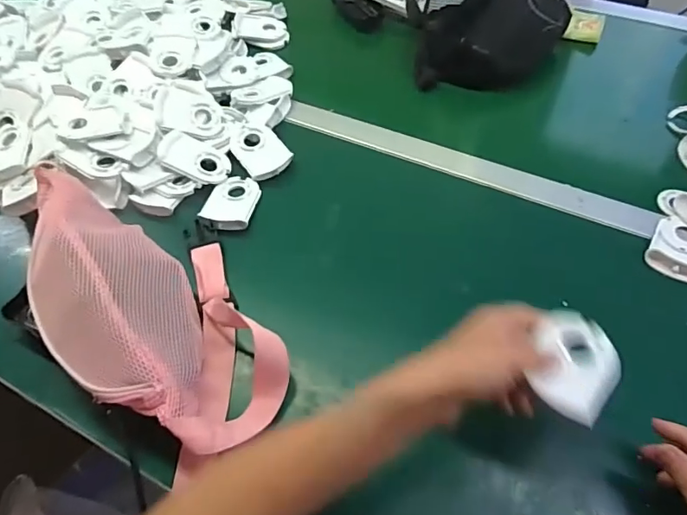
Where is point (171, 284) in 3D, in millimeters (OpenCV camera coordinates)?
(-163, 26, 473)

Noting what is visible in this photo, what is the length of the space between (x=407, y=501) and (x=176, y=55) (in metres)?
0.623

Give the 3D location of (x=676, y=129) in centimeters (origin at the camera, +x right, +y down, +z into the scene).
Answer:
(42.6, -16.4, 63.9)

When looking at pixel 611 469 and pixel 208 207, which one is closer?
pixel 611 469

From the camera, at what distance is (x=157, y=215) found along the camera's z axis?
1.925ft

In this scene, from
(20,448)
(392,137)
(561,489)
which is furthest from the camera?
(20,448)

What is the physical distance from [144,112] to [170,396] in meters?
0.384

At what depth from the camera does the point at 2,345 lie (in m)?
0.510

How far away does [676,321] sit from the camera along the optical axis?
1.605 feet

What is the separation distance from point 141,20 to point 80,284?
1.697ft

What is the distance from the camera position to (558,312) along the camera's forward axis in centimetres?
40.3

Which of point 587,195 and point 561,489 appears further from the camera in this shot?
point 587,195

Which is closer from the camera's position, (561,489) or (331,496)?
(331,496)

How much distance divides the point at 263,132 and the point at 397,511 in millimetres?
460

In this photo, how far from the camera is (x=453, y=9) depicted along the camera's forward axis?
807mm

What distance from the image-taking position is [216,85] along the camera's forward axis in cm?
69.4

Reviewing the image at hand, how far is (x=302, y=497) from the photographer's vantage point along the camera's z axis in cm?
32.6

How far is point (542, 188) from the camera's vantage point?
1.921 feet

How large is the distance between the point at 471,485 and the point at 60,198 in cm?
46.2

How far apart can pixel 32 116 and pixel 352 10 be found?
50.4 cm

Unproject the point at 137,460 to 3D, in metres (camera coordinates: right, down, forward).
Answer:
(-0.171, 0.168, 0.413)

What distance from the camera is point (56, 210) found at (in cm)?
48.7

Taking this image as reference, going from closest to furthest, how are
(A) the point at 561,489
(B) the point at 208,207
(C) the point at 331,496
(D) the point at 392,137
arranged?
(C) the point at 331,496 → (A) the point at 561,489 → (B) the point at 208,207 → (D) the point at 392,137
